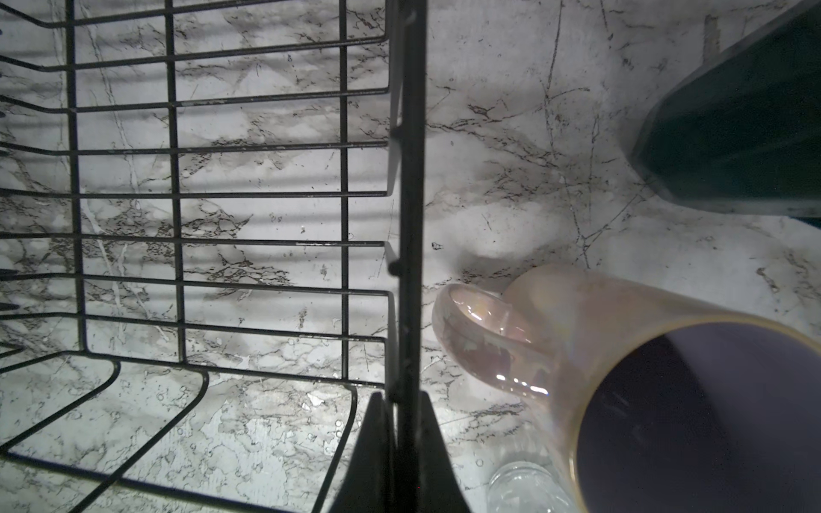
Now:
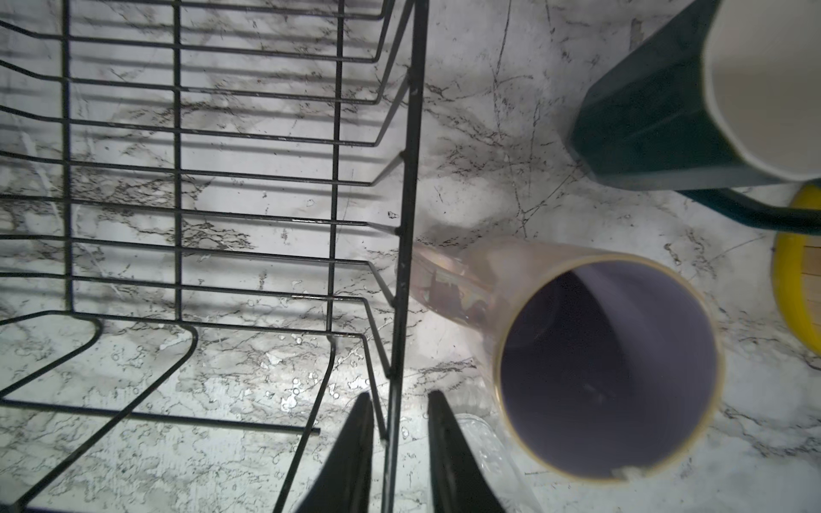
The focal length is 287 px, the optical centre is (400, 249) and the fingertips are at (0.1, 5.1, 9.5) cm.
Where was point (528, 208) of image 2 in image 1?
[589, 233]
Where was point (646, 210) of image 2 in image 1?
[733, 230]
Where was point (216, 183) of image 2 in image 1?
[254, 220]
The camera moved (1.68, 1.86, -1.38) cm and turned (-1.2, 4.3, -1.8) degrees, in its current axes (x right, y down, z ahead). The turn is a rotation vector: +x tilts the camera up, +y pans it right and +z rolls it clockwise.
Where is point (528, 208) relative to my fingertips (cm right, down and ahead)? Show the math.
Same point in image 1: (589, 233)
Lens distortion: small
Corrected for the turn = (589, 233) rotated by (1.2, -4.3, 1.8) degrees = (560, 233)
Parallax in x = 560 - 528 = 32 px
Pixels from centre = 560 - 400 = 160 px
Depth = (focal length * move right - pixels from centre * move ahead) / parallax = (287 * 1.68 - 160 * (-1.38)) / 32 = (482.16 - (-220.8)) / 32 = 702.96 / 32 = 22.0 cm
Right of the camera ~ 9.9 cm
Down from the camera ~ -2.9 cm
From the fingertips = (right, down, depth) - fingertips = (9.9, -2.9, 22.0) - (0.1, 5.1, 9.5) = (9.8, -8.0, 12.5) cm
Would the fingertips close on that exact spot? no
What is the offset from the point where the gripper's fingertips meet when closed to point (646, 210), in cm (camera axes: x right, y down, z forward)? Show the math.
Same point in image 1: (733, 230)
Lens distortion: small
Corrected for the turn = (733, 230) rotated by (1.2, -4.3, 1.8) degrees = (687, 235)
Parallax in x = 687 - 646 = 41 px
Pixels from centre = 687 - 400 = 287 px
Depth = (focal length * move right - pixels from centre * move ahead) / parallax = (287 * 1.68 - 287 * (-1.38)) / 41 = (482.16 - (-396.06)) / 41 = 878.22 / 41 = 21.4 cm
Right of the camera ~ 18.5 cm
Down from the camera ~ -2.7 cm
From the fingertips = (right, down, depth) - fingertips = (18.5, -2.7, 21.4) - (0.1, 5.1, 9.5) = (18.4, -7.8, 11.9) cm
Would the fingertips close on that exact spot? no
